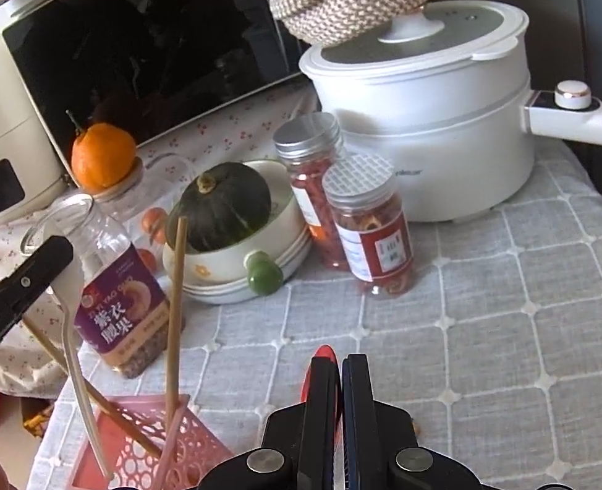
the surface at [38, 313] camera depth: 657 mm
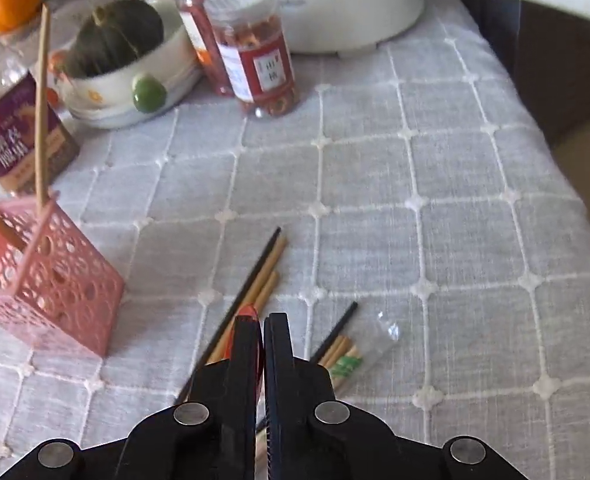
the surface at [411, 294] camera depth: 266 mm
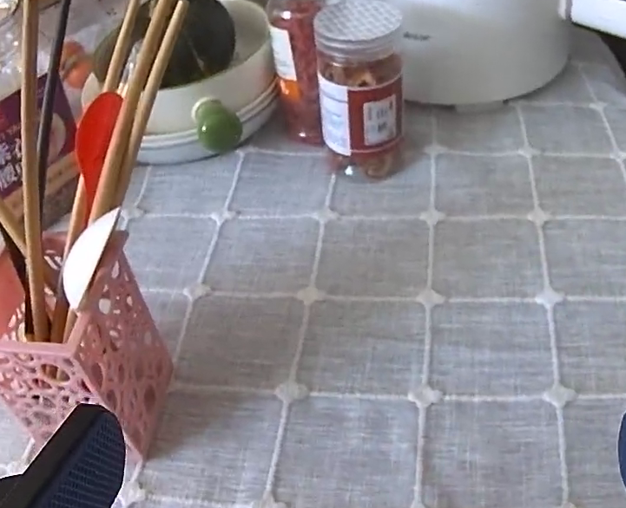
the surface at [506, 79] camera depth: 484 mm
